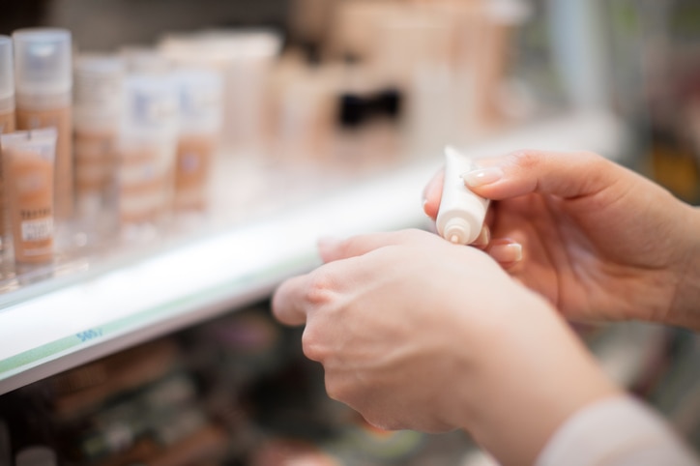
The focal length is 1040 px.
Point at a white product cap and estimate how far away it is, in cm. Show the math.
Location: (98, 90)
Edges: (95, 128), (100, 53)
Span in the image = √((100 - 95)² + (128 - 53)²) = 75 px
True span ≈ 4.9 cm
Depth = focal length × true span / span in the image = 1040 × 4.9 / 75 = 67.9 cm
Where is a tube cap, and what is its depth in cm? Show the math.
Location: (43, 61)
Edges: (40, 28), (45, 94)
Span in the image = √((45 - 40)² + (94 - 28)²) = 66 px
True span ≈ 3.9 cm
Depth = focal length × true span / span in the image = 1040 × 3.9 / 66 = 61.5 cm
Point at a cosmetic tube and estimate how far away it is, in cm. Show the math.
Location: (47, 98)
Edges: (36, 28), (67, 218)
Span in the image = √((67 - 36)² + (218 - 28)²) = 193 px
True span ≈ 11.6 cm
Depth = focal length × true span / span in the image = 1040 × 11.6 / 193 = 62.5 cm
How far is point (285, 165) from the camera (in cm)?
86.0
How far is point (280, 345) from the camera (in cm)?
90.7
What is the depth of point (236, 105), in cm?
83.0
